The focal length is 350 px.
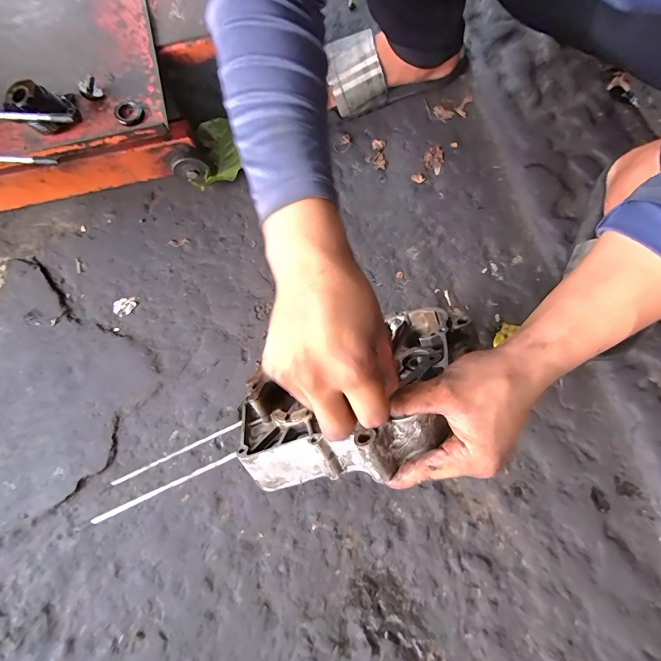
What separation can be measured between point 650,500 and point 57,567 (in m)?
0.697

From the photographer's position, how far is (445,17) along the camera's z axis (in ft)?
1.371

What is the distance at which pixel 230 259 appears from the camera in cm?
49.2

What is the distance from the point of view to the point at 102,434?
1.447 feet

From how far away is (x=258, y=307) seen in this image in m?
0.475

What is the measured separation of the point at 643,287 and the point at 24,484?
0.654 metres

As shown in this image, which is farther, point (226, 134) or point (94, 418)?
point (226, 134)

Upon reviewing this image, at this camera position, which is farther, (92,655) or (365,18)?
(365,18)

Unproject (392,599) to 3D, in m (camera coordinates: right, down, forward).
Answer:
(0.072, 0.312, 0.406)

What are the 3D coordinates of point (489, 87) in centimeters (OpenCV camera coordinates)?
(23.9, -36.6, 52.5)

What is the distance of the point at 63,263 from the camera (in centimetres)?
49.1

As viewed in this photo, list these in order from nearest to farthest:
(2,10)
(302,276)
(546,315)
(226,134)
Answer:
(302,276), (546,315), (2,10), (226,134)

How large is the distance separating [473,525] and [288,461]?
0.880ft

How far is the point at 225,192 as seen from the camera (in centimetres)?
52.1

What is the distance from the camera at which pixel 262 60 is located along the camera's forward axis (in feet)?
0.797

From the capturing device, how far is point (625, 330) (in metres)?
0.244

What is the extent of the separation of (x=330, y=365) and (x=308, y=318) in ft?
0.112

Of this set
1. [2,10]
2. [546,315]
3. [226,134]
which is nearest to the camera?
[546,315]

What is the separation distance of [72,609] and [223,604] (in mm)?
174

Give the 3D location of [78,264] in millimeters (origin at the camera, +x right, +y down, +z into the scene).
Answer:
(-355, -93, 491)

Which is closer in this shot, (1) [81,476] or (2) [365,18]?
(1) [81,476]

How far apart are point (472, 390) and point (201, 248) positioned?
414 millimetres

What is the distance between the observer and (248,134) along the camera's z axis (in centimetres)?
25.0
